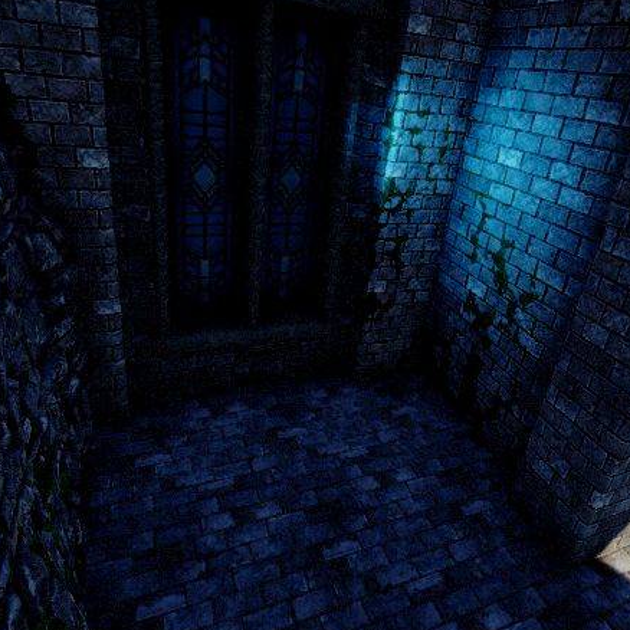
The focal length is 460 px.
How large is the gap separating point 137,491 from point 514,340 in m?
4.12

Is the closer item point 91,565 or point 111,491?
point 91,565

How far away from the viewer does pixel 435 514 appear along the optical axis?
4706mm

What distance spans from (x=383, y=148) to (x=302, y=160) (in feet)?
3.16

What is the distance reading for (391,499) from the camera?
4819mm

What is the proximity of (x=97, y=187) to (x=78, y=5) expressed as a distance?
4.76ft

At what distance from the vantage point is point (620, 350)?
3.50 metres

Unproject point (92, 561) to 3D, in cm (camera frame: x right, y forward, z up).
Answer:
(-179, 409, -199)

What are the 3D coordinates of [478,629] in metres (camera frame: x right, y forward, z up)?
(1.31, 3.82, -2.46)

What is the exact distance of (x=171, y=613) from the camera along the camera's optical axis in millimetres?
3785

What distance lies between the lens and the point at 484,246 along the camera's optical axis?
5.24 meters

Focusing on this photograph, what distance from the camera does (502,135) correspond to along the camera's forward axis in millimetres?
4756

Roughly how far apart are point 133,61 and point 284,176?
1.94 m

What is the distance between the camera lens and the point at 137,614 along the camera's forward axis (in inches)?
148

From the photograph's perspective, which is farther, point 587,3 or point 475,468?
point 475,468

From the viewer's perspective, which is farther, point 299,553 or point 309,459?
point 309,459

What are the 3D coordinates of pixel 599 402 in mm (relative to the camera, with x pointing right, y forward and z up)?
(2352, 3743, -705)

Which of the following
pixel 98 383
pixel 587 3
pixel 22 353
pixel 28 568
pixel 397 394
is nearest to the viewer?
pixel 28 568

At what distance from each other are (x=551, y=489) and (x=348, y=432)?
2212 millimetres

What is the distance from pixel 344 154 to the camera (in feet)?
16.4

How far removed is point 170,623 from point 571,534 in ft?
11.2

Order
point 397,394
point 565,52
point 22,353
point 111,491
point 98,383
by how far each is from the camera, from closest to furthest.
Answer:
point 22,353
point 565,52
point 111,491
point 98,383
point 397,394

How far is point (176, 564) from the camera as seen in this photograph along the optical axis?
4.11m
